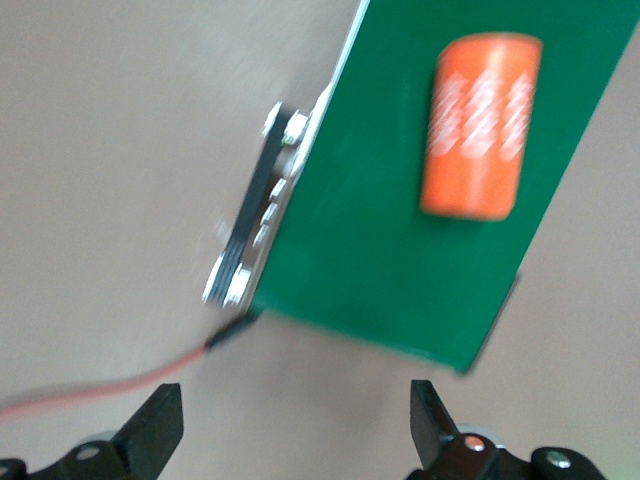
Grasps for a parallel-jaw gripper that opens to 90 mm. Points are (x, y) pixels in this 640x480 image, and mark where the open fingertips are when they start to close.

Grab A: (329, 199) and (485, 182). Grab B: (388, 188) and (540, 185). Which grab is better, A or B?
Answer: B

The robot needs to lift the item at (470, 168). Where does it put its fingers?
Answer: [[412, 130], [529, 135]]

